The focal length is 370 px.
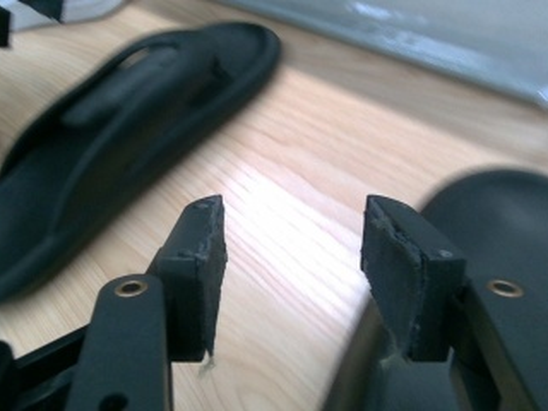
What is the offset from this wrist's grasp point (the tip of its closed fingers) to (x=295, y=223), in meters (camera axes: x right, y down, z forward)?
(0.006, 0.004, 0.104)

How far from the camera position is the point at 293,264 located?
0.669 feet

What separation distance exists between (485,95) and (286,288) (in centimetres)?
17.5

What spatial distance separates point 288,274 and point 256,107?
0.135 metres

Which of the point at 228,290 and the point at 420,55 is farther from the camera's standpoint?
the point at 420,55

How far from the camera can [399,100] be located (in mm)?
250

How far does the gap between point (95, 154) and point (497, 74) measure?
0.253 metres

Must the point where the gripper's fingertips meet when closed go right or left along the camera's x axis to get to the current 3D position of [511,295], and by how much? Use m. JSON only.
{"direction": "right", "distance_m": 0.036}

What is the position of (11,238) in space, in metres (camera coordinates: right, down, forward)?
(-0.162, 0.021, 0.224)

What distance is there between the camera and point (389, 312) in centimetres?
8.6

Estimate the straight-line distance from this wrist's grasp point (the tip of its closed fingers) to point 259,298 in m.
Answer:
0.097

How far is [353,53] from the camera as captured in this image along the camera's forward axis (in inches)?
11.19

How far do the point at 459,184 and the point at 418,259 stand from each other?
0.498 ft

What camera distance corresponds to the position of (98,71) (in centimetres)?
24.9

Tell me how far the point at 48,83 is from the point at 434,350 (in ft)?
1.345

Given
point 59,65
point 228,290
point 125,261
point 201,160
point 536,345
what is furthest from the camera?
point 59,65

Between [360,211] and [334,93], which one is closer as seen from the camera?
[360,211]

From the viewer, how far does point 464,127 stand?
22.7 centimetres

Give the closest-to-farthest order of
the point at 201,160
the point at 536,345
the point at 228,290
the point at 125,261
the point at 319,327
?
the point at 536,345 → the point at 319,327 → the point at 228,290 → the point at 125,261 → the point at 201,160

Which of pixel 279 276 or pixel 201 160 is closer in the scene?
pixel 279 276

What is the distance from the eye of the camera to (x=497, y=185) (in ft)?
0.644

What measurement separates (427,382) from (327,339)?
46 mm

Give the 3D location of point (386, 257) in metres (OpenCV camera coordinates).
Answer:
(0.026, 0.012, 0.087)

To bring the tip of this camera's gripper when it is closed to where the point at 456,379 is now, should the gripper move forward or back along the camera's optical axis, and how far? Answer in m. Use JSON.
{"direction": "back", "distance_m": 0.044}

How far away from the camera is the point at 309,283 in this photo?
19.6cm

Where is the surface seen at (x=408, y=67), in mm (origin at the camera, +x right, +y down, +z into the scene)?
(95, -97, 264)

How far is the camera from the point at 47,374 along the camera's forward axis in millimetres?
63
